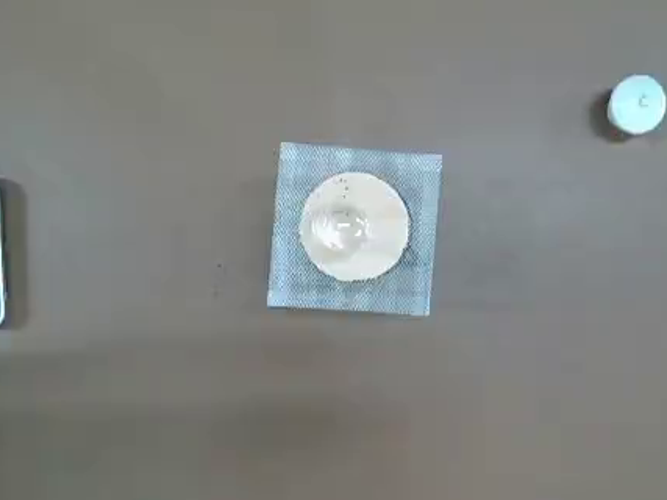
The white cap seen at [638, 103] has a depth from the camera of 545 millimeters.
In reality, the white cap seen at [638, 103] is 52 millimeters wide.
